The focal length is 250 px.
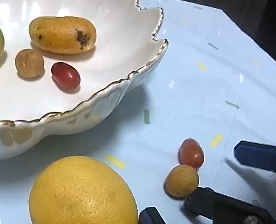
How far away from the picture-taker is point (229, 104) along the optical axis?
248 mm

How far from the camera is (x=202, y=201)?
14.3 centimetres

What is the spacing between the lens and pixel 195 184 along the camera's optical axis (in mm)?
162

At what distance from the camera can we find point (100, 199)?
10.6 centimetres

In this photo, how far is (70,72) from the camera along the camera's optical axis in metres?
0.204

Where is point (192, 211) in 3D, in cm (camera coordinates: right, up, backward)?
(3.9, -6.3, -15.6)

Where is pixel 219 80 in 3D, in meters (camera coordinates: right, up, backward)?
(0.093, 0.037, -0.273)

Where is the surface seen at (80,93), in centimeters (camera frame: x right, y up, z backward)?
(-4.8, 1.6, -21.0)

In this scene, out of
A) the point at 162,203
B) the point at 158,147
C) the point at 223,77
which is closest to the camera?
the point at 162,203

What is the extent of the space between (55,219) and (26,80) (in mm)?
150

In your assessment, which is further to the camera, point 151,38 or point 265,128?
point 265,128

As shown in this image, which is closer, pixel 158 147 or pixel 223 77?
pixel 158 147

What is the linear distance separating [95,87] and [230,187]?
138mm

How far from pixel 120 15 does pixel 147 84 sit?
7.9cm

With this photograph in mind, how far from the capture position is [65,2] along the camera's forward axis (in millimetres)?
283

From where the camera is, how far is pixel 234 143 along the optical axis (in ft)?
0.698

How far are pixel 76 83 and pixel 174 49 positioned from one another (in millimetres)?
145

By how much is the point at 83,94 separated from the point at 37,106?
4.0cm

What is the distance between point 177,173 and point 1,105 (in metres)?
0.147

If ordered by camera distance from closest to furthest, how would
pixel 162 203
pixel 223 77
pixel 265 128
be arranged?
pixel 162 203, pixel 265 128, pixel 223 77

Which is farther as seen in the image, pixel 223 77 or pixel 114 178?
pixel 223 77

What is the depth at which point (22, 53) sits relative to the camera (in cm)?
20.1

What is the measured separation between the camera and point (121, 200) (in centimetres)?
11.2
